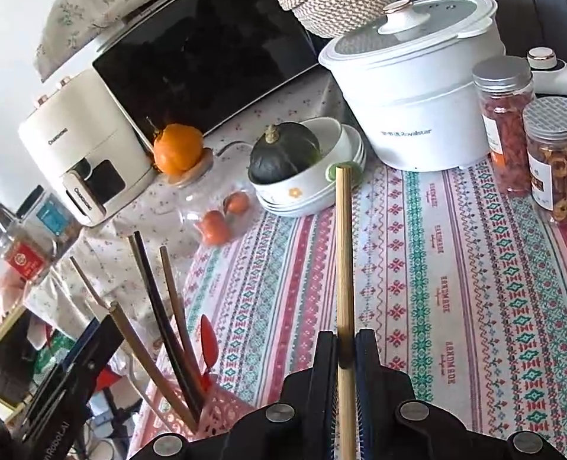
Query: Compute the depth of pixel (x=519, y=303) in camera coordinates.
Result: 265 mm
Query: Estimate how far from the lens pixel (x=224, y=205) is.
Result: 602 mm
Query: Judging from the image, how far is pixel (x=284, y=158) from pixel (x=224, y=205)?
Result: 170 mm
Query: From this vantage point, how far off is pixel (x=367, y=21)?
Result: 430 mm
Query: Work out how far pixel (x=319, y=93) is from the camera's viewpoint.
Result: 684 mm
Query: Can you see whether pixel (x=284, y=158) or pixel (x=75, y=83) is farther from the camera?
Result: pixel (x=75, y=83)
